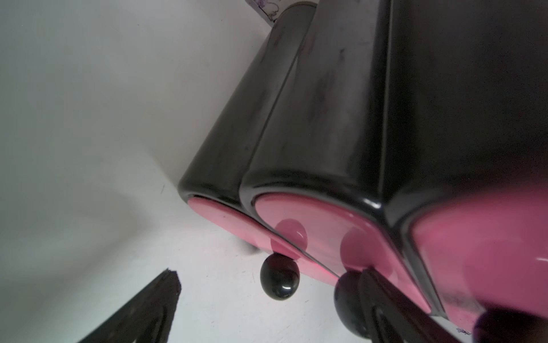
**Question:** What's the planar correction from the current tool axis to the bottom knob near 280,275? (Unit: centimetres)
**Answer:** right 0.7 centimeters, down 3.2 centimeters

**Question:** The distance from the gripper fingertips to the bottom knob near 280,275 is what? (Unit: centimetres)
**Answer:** 4.1 centimeters

